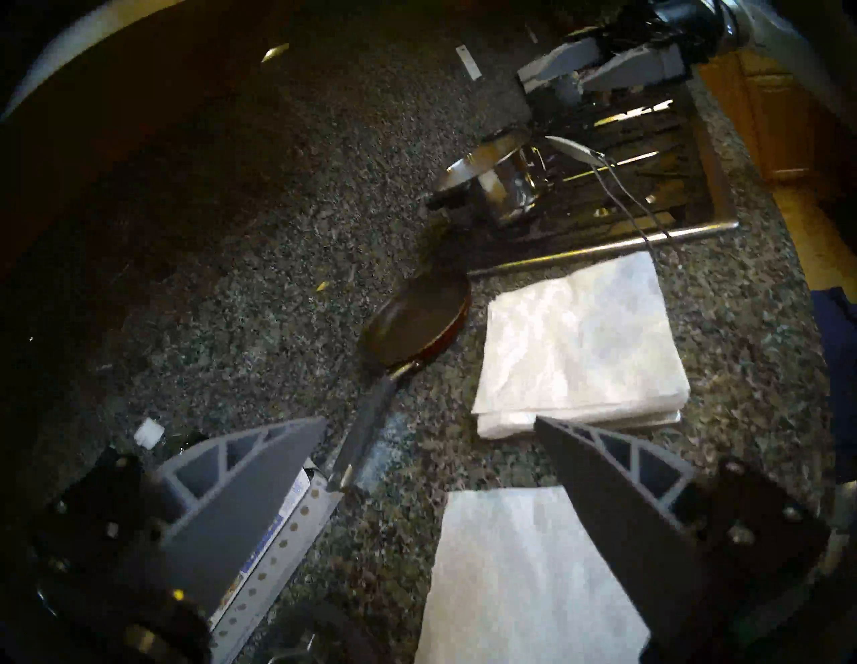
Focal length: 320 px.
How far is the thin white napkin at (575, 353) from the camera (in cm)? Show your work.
True span ≈ 16.4 cm
Edges: (480, 381), (669, 327)
Span in pixels = √((669 − 480)² + (381 − 327)²) = 197 px
Distance from the camera = focal length × true span / span in pixels = 320 × 16.4 / 197 = 26.6 cm
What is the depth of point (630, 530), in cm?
6.4
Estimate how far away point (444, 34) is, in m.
0.833
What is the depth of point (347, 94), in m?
0.604
